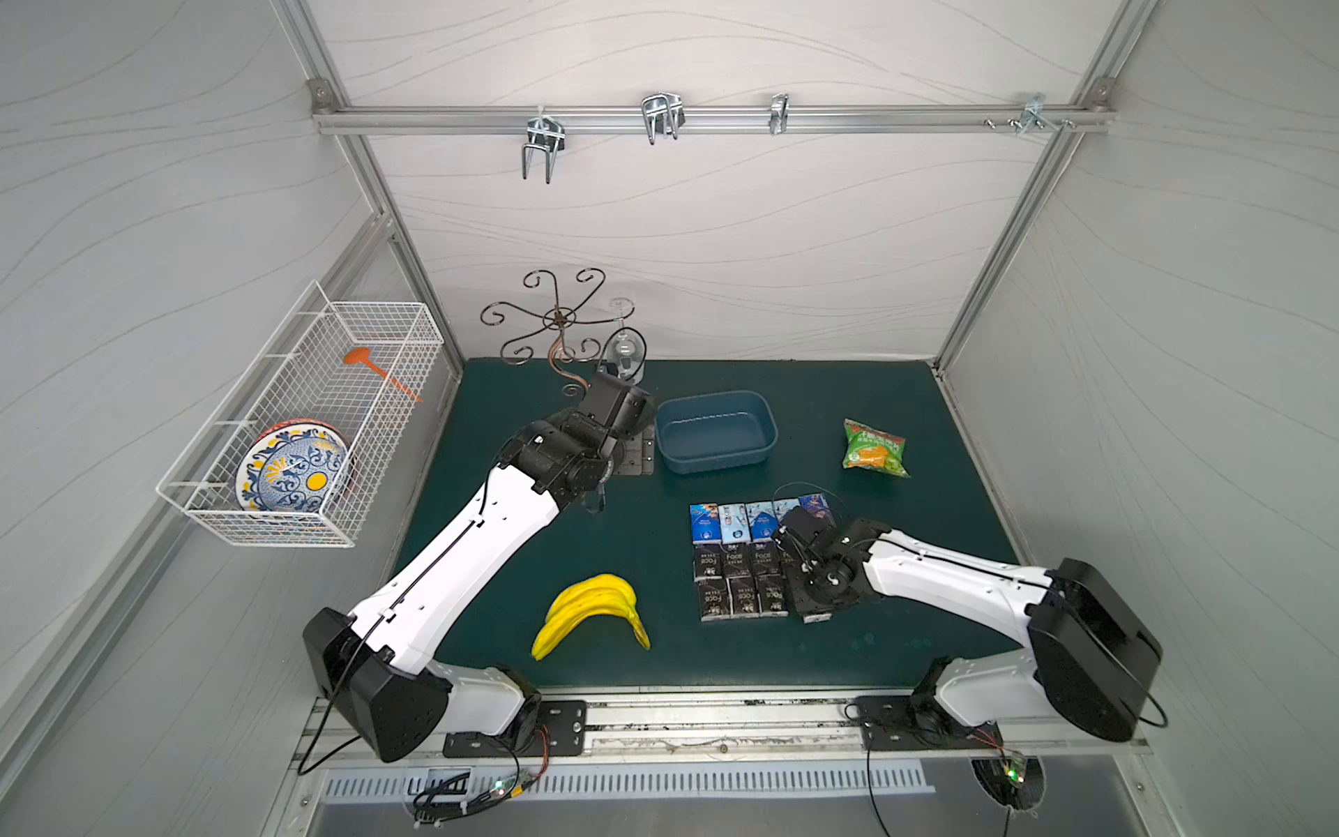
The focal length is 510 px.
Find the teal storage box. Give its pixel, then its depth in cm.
(706, 432), 110.5 cm
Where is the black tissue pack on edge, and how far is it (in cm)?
(713, 595), 85.6 cm
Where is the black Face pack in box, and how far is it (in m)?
(770, 589), 0.865 m
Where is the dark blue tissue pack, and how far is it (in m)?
(704, 517), 0.944 m
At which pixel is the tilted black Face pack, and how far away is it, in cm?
(744, 591), 86.3 cm
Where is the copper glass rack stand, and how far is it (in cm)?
(563, 317), 86.8 cm
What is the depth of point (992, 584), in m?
0.496
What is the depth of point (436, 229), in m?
0.985
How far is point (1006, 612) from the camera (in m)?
0.468
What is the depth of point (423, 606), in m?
0.414
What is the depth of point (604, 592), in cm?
82.6
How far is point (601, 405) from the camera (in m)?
0.550
